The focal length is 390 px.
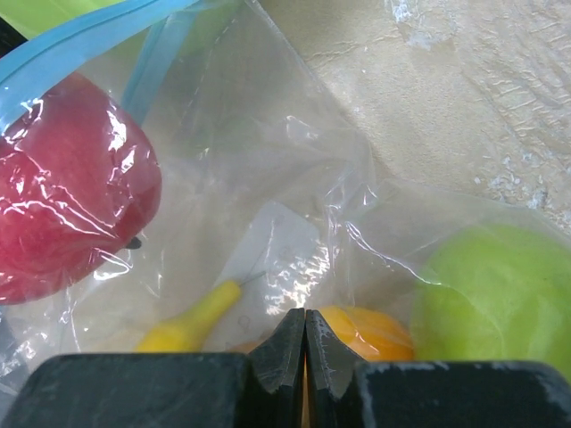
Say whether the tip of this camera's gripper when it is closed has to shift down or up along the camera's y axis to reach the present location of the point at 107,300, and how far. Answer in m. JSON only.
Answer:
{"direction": "down", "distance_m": 0.022}

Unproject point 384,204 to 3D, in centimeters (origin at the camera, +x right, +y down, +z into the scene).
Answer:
(5.3, -0.5, 20.5)

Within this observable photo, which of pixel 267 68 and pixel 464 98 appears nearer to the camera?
pixel 464 98

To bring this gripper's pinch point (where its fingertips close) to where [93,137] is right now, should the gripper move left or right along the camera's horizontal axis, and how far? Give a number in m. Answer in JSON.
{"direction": "left", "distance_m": 0.062}

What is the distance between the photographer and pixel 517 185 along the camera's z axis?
7.09 inches

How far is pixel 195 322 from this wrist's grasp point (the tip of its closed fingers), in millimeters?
88

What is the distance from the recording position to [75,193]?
11.2cm

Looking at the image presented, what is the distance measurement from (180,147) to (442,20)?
0.17 meters

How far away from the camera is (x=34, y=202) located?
0.352ft

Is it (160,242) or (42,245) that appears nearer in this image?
(42,245)

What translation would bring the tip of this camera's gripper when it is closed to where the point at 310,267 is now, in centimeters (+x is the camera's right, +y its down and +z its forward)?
(0.7, -0.7, 7.2)

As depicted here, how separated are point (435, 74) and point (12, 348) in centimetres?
35.5

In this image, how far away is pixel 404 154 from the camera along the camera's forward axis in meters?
0.20

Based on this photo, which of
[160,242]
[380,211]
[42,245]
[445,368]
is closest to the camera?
[445,368]

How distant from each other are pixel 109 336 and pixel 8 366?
0.335 ft

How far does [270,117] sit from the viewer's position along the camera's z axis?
231 mm

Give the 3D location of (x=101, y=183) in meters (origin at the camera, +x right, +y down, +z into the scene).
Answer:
(-0.054, -0.009, 0.116)

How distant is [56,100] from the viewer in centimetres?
11.1

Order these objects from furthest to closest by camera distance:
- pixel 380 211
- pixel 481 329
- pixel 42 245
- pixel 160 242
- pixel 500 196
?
pixel 160 242, pixel 380 211, pixel 500 196, pixel 481 329, pixel 42 245

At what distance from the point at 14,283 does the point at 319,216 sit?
5.63 inches

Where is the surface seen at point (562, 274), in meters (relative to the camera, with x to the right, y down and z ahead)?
(0.107, 0.023, 0.141)

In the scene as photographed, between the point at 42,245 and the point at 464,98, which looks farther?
the point at 464,98

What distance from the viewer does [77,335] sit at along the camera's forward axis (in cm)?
28.5

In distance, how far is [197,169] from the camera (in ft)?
0.81

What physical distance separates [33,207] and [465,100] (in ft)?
0.61

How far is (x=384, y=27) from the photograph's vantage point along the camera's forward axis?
205mm
